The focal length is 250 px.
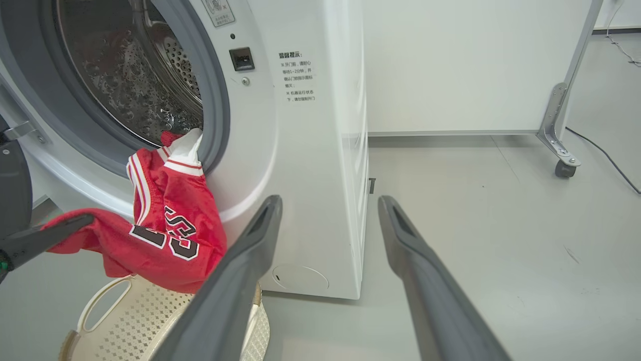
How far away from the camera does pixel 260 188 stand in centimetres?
32.6

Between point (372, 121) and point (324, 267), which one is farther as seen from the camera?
point (372, 121)

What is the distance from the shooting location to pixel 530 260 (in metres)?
0.491

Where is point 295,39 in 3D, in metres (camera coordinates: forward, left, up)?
(0.206, 0.020, 0.136)

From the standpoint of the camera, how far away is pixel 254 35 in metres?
0.221

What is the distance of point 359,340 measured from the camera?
42.8 centimetres

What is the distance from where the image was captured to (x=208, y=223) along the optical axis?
344mm

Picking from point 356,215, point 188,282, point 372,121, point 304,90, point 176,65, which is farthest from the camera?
point 372,121

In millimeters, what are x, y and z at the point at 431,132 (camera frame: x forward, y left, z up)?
(812, -376, 226)

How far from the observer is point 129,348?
1.386ft

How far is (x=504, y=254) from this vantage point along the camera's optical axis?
1.681 feet

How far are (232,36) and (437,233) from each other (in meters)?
0.562

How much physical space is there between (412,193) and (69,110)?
29.37 inches

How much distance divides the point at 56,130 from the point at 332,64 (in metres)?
0.419

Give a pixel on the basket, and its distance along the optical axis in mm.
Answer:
(124, 326), 419 mm

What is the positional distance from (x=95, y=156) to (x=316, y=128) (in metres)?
0.354

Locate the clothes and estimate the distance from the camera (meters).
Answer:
(175,235), 0.327 meters

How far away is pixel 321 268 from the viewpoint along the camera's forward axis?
0.414 m

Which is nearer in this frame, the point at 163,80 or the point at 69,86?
the point at 69,86
